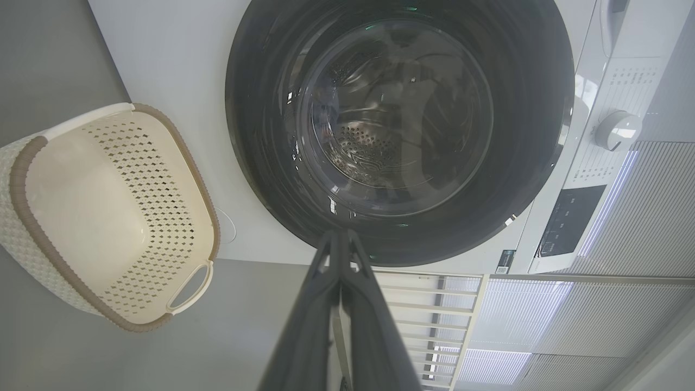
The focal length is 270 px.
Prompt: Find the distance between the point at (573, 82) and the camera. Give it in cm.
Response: 28.1 cm

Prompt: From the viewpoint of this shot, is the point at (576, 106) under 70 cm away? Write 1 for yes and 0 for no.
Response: 1

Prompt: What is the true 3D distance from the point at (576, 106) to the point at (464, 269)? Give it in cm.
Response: 32.0 cm

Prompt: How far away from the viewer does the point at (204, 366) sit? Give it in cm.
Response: 60.7 cm

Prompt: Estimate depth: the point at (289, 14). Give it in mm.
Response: 302 mm

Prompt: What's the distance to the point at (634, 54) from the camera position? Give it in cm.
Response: 28.9 cm

